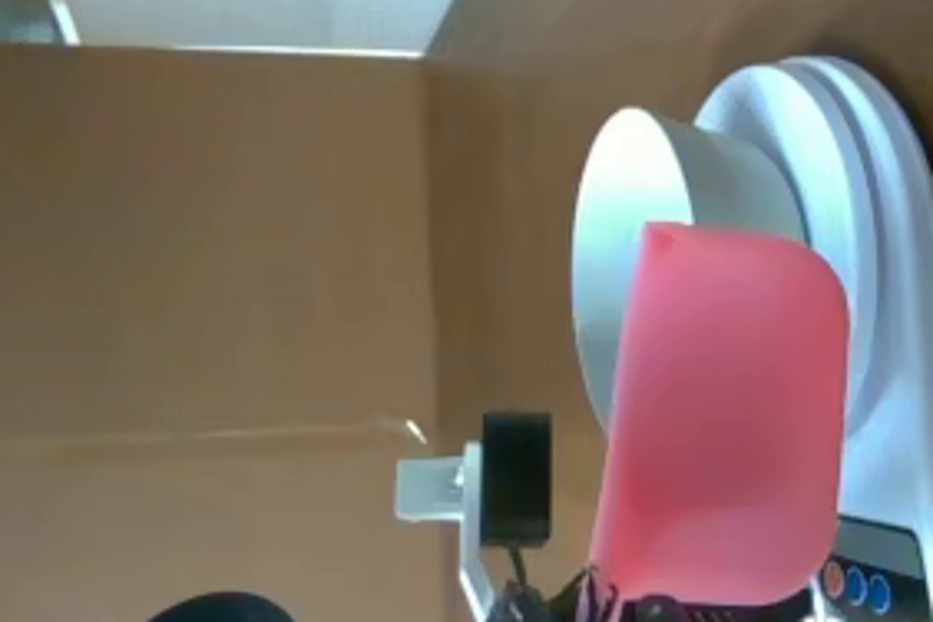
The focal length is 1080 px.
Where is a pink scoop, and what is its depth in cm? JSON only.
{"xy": [719, 504], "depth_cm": 10.6}
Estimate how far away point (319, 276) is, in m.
1.146
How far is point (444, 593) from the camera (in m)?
1.123
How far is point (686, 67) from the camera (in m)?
0.533
